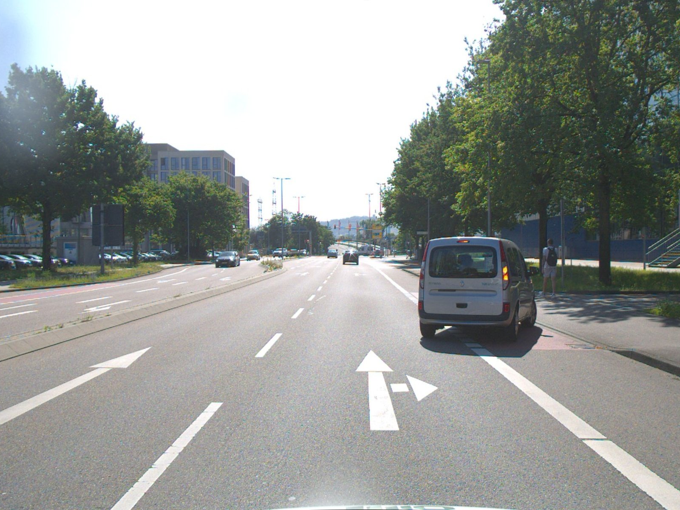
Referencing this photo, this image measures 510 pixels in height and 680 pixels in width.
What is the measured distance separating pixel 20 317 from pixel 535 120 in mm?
19834

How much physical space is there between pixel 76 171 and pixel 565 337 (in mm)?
41237

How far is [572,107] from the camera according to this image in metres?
35.0

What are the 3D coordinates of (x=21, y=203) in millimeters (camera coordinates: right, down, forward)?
(-22198, -3401, 48728)

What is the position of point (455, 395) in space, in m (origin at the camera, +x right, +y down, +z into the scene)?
(1.25, 1.45, 7.41)

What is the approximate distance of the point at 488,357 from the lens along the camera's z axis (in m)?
10.0

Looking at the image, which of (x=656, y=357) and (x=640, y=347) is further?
(x=640, y=347)

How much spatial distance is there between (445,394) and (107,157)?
44826mm

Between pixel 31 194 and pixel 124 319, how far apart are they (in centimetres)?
3920

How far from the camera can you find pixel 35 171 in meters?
44.9

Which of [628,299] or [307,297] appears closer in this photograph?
[628,299]

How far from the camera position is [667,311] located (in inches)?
584

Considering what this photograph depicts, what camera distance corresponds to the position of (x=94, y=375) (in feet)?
27.8

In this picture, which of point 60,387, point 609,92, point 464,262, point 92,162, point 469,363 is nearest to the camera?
point 60,387

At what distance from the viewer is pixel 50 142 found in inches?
1763

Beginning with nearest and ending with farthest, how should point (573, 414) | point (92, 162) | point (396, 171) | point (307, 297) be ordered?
point (573, 414)
point (307, 297)
point (92, 162)
point (396, 171)

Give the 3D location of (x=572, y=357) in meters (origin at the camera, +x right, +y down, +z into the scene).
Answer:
(3.45, 1.45, 10.09)

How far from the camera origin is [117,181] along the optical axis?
160 ft

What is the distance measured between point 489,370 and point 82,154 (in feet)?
140

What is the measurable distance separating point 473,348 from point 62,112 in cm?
4212

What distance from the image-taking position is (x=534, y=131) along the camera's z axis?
104 ft

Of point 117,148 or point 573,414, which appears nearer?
point 573,414

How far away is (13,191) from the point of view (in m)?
46.7
